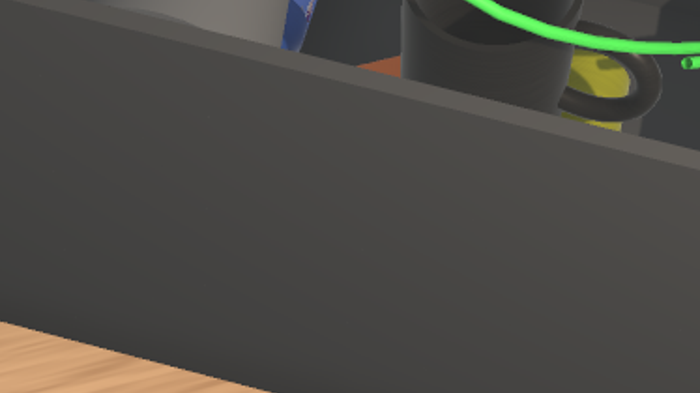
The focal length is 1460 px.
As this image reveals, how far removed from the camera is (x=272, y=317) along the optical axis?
54.9 centimetres

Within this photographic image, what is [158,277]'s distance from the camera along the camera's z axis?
21.46 inches

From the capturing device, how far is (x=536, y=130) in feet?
1.369

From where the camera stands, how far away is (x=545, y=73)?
554mm
